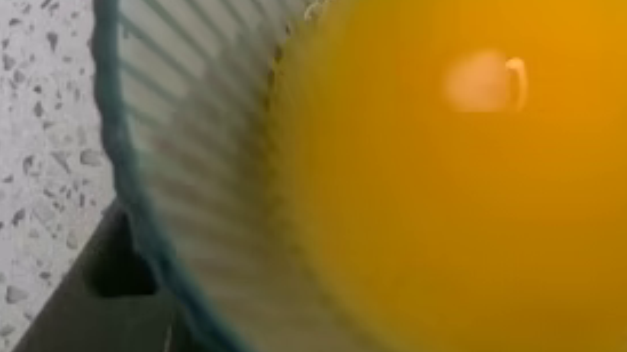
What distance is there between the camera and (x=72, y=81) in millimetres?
187

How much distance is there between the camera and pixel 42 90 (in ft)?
0.616

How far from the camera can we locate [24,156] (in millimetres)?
185

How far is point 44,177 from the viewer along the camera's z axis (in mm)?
183

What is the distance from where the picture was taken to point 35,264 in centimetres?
17.9

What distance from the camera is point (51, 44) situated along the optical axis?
19.0cm

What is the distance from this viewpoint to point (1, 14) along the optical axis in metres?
0.194

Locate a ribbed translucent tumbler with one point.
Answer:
[561,62]

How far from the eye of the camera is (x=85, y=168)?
0.181 meters
